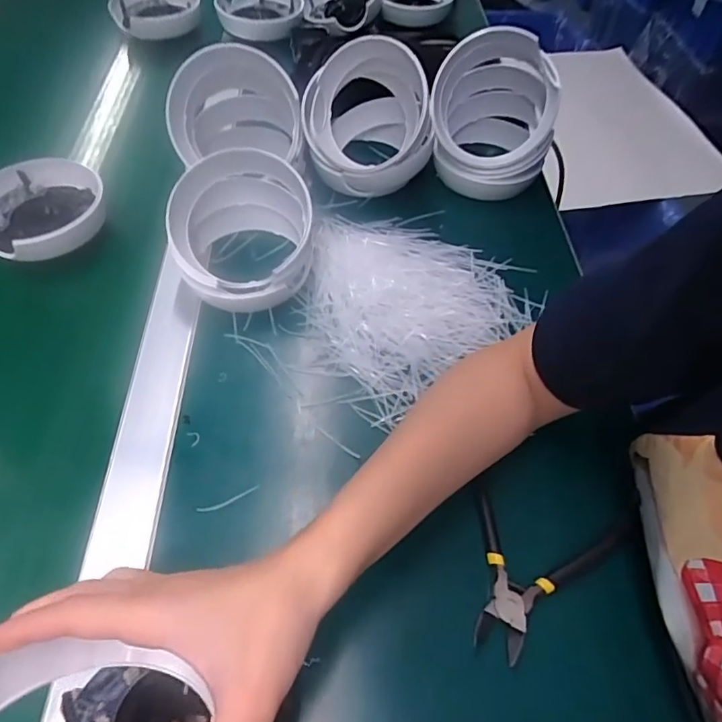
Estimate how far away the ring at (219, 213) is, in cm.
44.4
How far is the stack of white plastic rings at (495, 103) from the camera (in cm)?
52.1
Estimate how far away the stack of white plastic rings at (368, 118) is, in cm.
52.3
